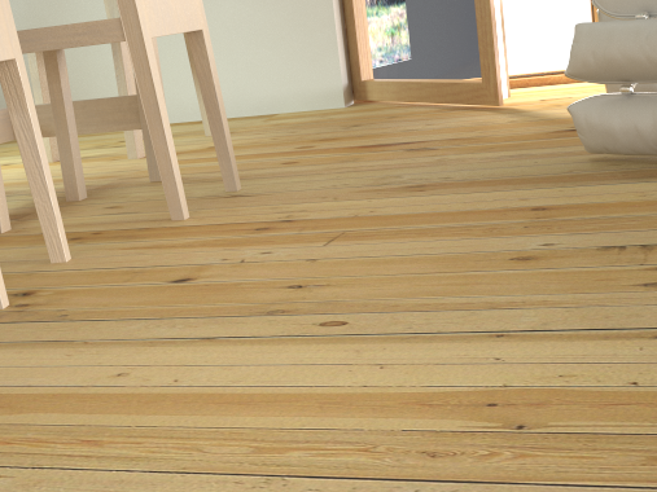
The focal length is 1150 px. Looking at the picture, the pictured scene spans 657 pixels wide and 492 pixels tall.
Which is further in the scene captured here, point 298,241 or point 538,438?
point 298,241

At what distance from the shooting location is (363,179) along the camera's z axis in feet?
8.79

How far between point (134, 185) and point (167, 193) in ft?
2.03

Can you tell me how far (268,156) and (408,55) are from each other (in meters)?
1.04

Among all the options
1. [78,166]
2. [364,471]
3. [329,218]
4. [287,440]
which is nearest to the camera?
[364,471]

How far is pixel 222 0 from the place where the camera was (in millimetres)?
4438

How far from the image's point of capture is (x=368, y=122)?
12.5ft

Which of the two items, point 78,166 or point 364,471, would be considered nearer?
point 364,471

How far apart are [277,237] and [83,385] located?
789 millimetres

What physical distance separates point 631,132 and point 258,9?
229 cm

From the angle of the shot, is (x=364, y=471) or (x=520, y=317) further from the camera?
(x=520, y=317)

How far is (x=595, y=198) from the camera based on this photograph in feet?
7.05

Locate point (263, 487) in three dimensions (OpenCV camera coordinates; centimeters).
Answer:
(-6, 22, 105)

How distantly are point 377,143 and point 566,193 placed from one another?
1110 millimetres

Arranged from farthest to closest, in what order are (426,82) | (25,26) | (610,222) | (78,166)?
(25,26) > (426,82) > (78,166) > (610,222)

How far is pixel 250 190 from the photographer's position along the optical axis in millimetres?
2704

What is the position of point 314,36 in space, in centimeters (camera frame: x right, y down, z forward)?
(-6, -80, 437)

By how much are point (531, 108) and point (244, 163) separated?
1018mm

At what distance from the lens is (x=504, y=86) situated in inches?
146

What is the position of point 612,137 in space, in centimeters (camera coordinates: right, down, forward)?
(60, -23, 245)

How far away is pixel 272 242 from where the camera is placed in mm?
2095

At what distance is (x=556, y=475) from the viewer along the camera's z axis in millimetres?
1007

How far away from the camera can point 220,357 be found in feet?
4.74
